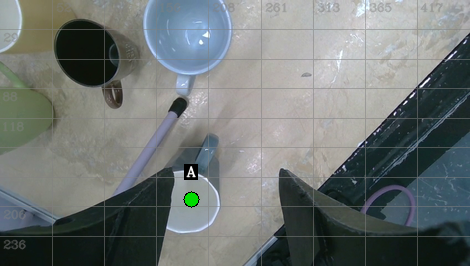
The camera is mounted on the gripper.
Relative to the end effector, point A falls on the left.
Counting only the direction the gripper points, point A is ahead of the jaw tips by 0.049 m.
